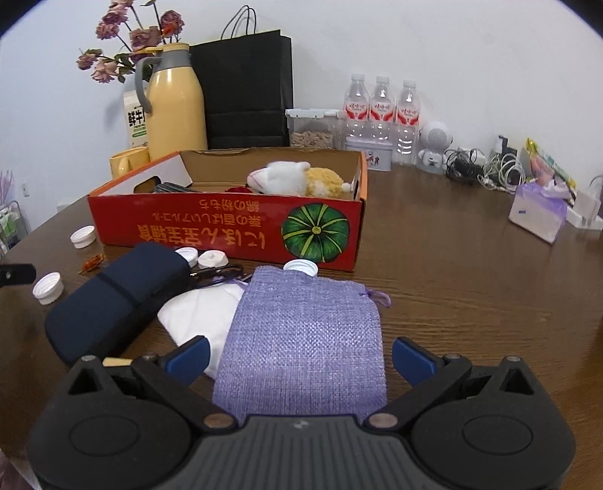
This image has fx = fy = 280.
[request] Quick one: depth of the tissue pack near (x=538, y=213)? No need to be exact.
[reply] Roughly 33 cm.
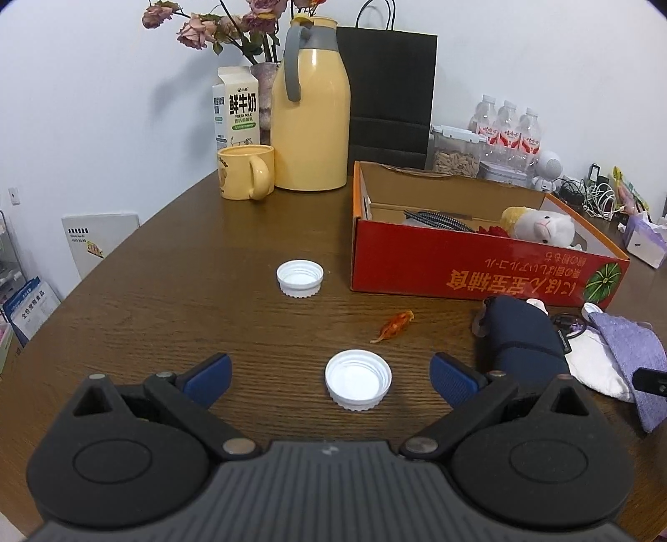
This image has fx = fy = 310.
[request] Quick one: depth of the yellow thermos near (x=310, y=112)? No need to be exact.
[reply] Roughly 45 cm.
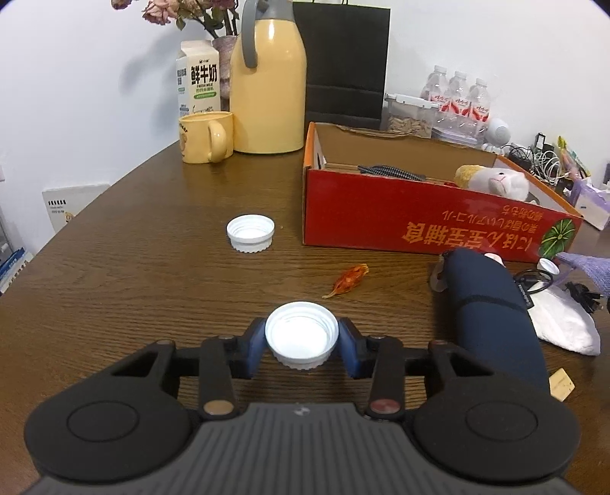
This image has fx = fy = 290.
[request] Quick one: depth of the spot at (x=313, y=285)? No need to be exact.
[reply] Roughly 21 cm.
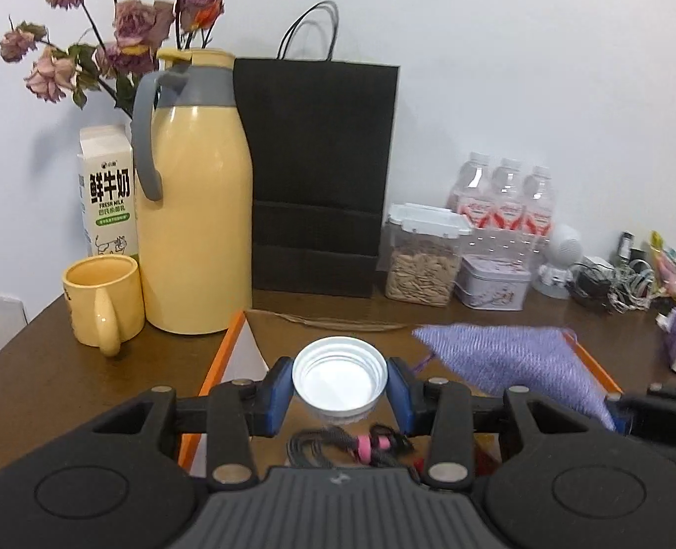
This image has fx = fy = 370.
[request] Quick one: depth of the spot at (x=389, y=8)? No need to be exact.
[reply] Roughly 48 cm.
